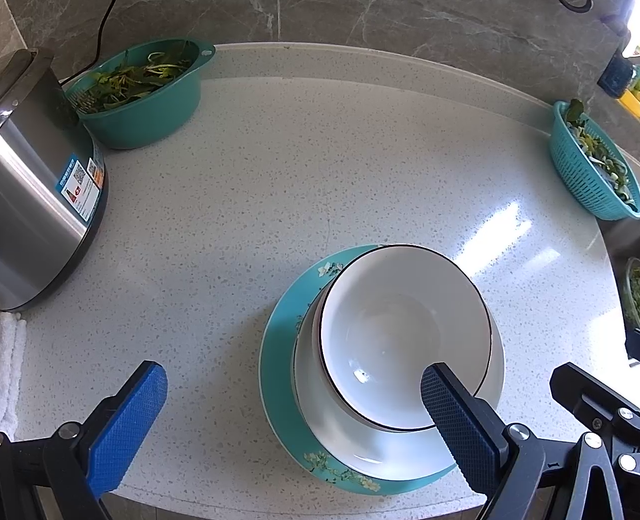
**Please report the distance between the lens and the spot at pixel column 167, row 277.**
About 11.0 inches

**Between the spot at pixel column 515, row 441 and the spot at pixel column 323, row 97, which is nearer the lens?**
The spot at pixel column 515, row 441

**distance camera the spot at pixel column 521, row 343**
About 11.3 inches

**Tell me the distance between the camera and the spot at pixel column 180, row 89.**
About 12.1 inches

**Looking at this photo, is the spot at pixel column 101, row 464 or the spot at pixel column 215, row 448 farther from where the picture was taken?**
The spot at pixel column 215, row 448

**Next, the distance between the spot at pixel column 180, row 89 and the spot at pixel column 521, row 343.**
About 19.3 inches

